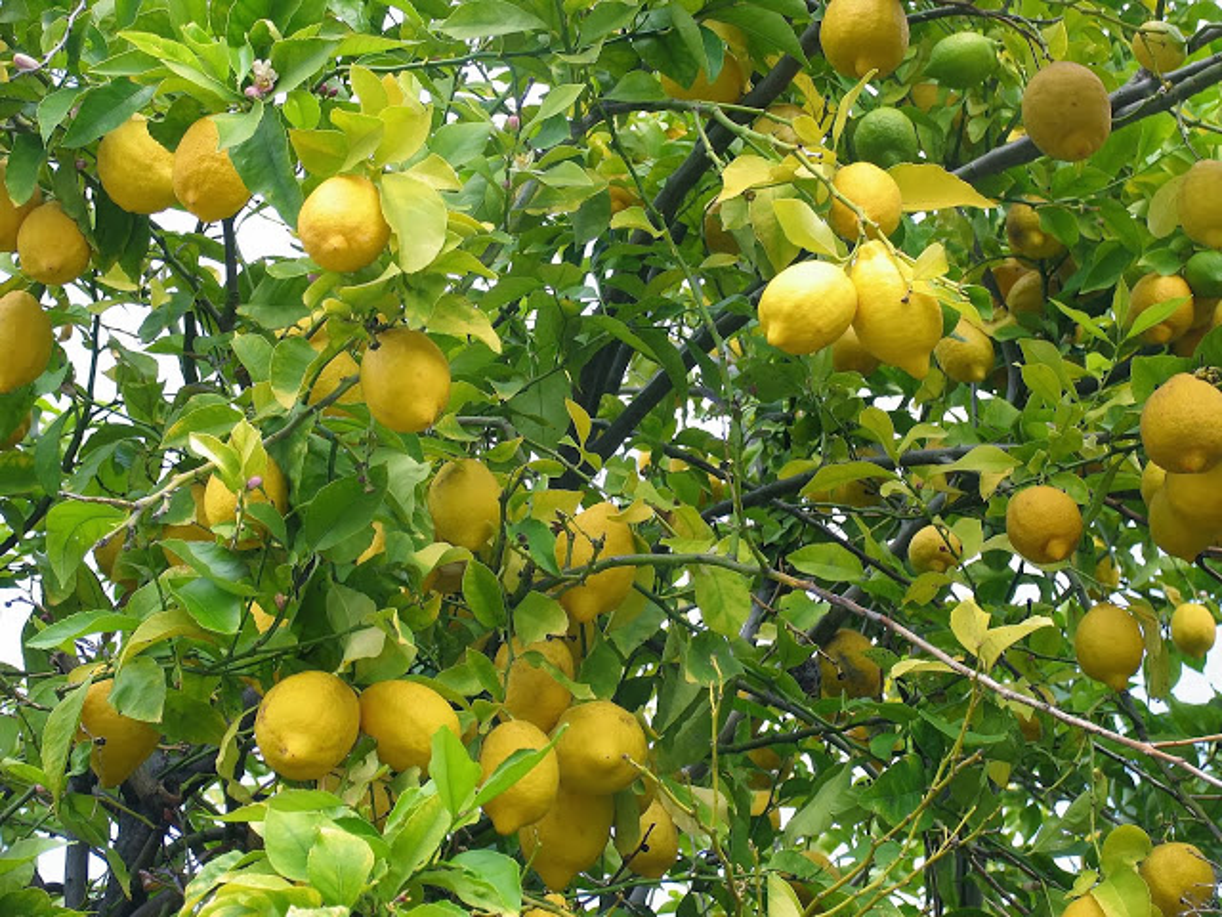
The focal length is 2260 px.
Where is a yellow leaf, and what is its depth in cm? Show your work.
Position in the image: (934, 188)
Opposite edges: (888, 172), (995, 203)
Apparent size = sqrt((995 - 888)^2 + (203 - 172)^2) = 111 px
Actual size ≈ 7.6 cm
Distance = focal length * actual size / apparent size = 2260 * 7.6 / 111 = 154.7 cm
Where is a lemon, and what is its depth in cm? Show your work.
Position in the image: (894, 312)
Opposite edges: (862, 245), (923, 377)
Apparent size = sqrt((923 - 862)^2 + (377 - 245)^2) = 145 px
Actual size ≈ 9.3 cm
Distance = focal length * actual size / apparent size = 2260 * 9.3 / 145 = 145.0 cm
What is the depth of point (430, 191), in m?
1.359
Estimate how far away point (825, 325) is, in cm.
143.6
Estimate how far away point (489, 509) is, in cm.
159.4
